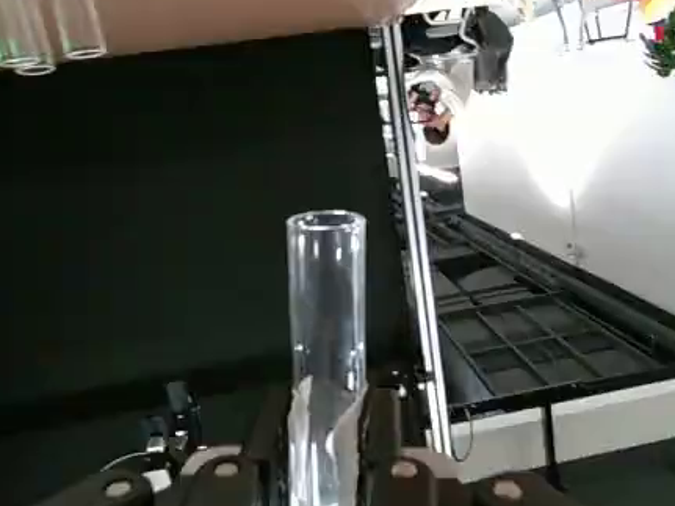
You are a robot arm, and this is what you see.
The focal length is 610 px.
Query: Find the distance between the spot at (x=309, y=160) and the camera.
(A) 2.88 m
(B) 1.42 m
(C) 11.82 m
(D) 5.83 m
Result: (B) 1.42 m
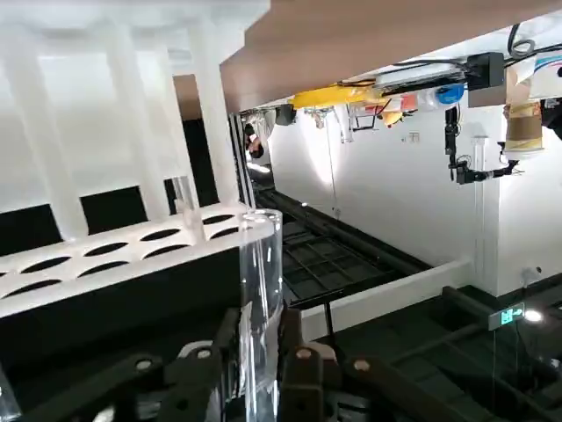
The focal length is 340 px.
Query: Find the distance between the white rack at (x=132, y=246) and the camera.
(A) 0.77 m
(B) 0.17 m
(C) 0.37 m
Result: (B) 0.17 m
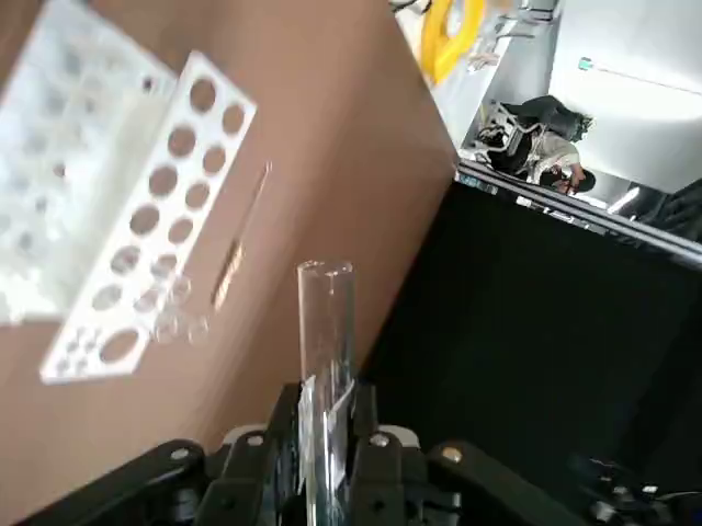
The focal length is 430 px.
Query: Find the distance between the spot at (x=587, y=357) and the camera.
(A) 0.12 m
(B) 0.56 m
(C) 1.20 m
(D) 0.26 m
Result: (C) 1.20 m
